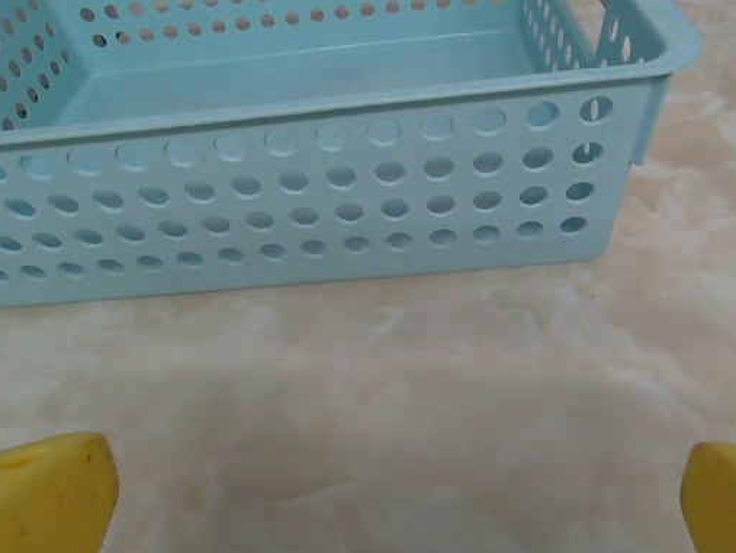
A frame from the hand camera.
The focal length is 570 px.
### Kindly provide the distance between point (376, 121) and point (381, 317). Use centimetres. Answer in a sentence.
The distance separating point (376, 121) and point (381, 317) is roughly 7.5 cm.

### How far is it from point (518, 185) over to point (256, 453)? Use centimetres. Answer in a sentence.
The vector from point (518, 185) to point (256, 453) has a length of 11.5 cm.

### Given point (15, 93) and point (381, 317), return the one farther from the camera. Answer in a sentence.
Checking point (15, 93) against point (381, 317), the farther from the camera turns out to be point (15, 93).

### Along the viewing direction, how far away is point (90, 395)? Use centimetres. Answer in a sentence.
The camera sees point (90, 395) at a depth of 20.1 cm.

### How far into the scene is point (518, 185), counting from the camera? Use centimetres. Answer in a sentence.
The camera is separated from point (518, 185) by 17.4 cm.

